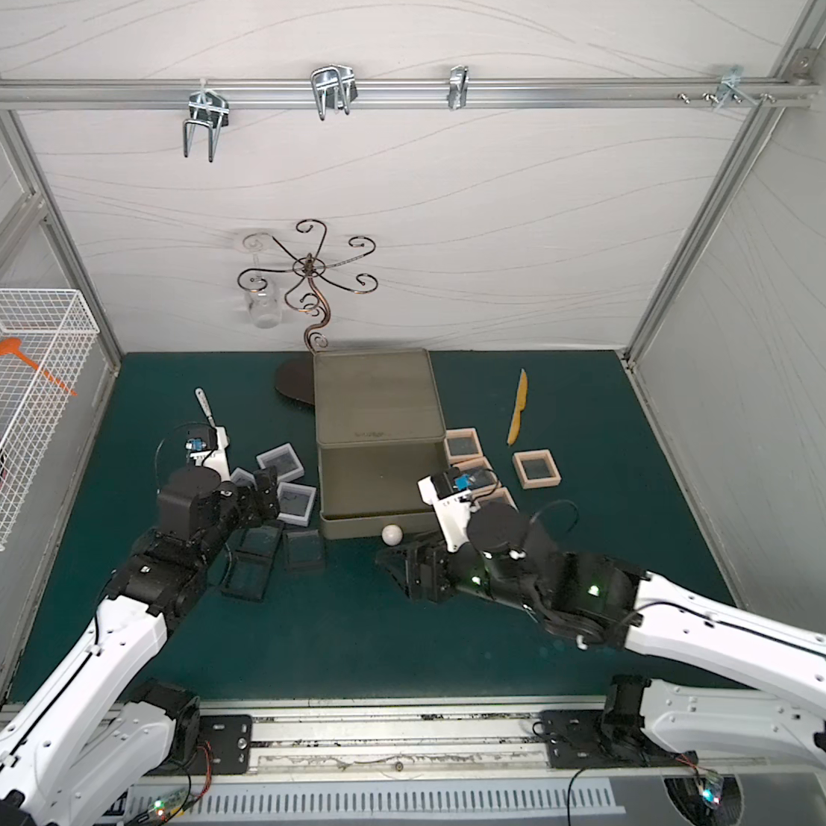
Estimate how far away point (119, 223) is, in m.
1.006
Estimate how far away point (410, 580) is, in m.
0.628
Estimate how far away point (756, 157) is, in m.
0.900
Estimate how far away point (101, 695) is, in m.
0.476
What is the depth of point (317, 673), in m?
0.834
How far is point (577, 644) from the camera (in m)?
0.513
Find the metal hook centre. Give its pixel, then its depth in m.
(333, 85), 0.781 m
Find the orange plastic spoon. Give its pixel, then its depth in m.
(10, 346), 0.805 m
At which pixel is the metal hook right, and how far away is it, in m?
(730, 86), 0.779 m
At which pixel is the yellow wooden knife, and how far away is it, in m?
(522, 382), 1.193 m
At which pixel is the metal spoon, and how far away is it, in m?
(201, 394), 1.160 m
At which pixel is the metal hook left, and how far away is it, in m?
(212, 109), 0.801 m
